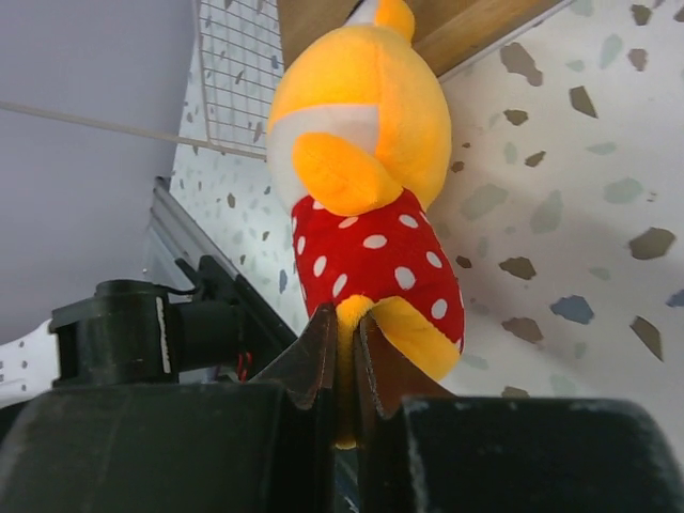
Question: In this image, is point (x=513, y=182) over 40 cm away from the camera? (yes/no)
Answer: No.

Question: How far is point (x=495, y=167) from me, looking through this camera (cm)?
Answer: About 22.0 cm.

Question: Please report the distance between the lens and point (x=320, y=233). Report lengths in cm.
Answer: About 15.2 cm.

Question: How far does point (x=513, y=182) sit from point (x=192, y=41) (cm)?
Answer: About 49.3 cm.

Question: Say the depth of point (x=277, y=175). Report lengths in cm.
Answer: About 17.6 cm.

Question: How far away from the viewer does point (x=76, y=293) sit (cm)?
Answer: About 59.0 cm.

